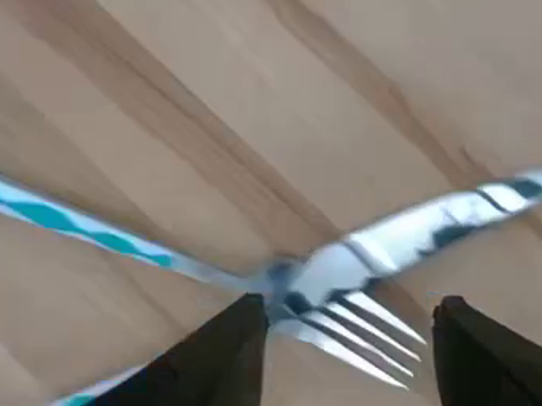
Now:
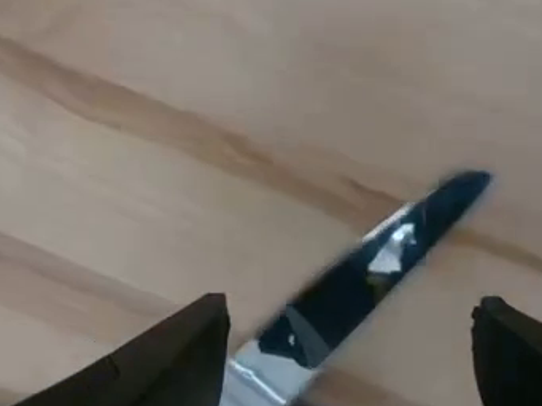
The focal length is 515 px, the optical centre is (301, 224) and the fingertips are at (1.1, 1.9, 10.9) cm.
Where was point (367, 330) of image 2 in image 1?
[426, 265]
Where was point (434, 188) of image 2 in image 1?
[512, 179]
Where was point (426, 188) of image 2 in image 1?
[511, 173]
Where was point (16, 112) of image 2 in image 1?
[249, 16]
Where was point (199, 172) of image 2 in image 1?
[359, 106]
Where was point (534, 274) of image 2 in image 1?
out of view
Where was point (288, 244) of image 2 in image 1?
[399, 178]
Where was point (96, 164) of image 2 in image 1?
[287, 71]
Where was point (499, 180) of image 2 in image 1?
out of view
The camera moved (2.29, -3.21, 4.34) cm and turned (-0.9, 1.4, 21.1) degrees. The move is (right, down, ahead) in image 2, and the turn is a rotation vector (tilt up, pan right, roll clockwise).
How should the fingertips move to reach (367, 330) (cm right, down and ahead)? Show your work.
In image 1: (426, 265)
Lens distortion: small
Corrected for the turn = (426, 265) rotated by (0.9, -1.4, -21.1) degrees = (418, 212)
Disparity in y = 212 − 330 = -118 px
Pixels from centre = 212 − 224 = -12 px
Depth = (focal length × move down − pixels from centre × move ahead) ÷ disparity = (515 × (-3.21) − (-12) × 4.34) ÷ (-118) = (-1653.15 − (-52.08)) ÷ (-118) = -1601.07 ÷ (-118) = 13.6 cm
Right of the camera = (x − centre x) × depth ÷ focal length = (367 − 301) × 13.6 ÷ 515 = 1.7 cm
Down from the camera = (y − centre y) × depth ÷ focal length = (330 − 224) × 13.6 ÷ 515 = 2.8 cm
From the fingertips = (right, down, depth) − fingertips = (1.7, 2.8, 13.6) − (1.1, 1.9, 10.9) = (0.6, 0.9, 2.7) cm
Is that point where the fingertips would close? no
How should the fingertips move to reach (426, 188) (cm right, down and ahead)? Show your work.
In image 1: (511, 173)
Lens distortion: small
Corrected for the turn = (511, 173) rotated by (0.9, -1.4, -21.1) degrees = (464, 96)
Disparity in y = 96 − 188 = -92 px
Pixels from centre = 96 − 224 = -128 px
Depth = (focal length × move down − pixels from centre × move ahead) ÷ disparity = (515 × (-3.21) − (-128) × 4.34) ÷ (-92) = (-1653.15 − (-555.52)) ÷ (-92) = -1097.63 ÷ (-92) = 11.9 cm
Right of the camera = (x − centre x) × depth ÷ focal length = (426 − 301) × 11.9 ÷ 515 = 2.9 cm
Down from the camera = (y − centre y) × depth ÷ focal length = (188 − 224) × 11.9 ÷ 515 = -0.8 cm
From the fingertips = (right, down, depth) − fingertips = (2.9, -0.8, 11.9) − (1.1, 1.9, 10.9) = (1.8, -2.7, 1.0) cm
Is that point where the fingertips would close? no
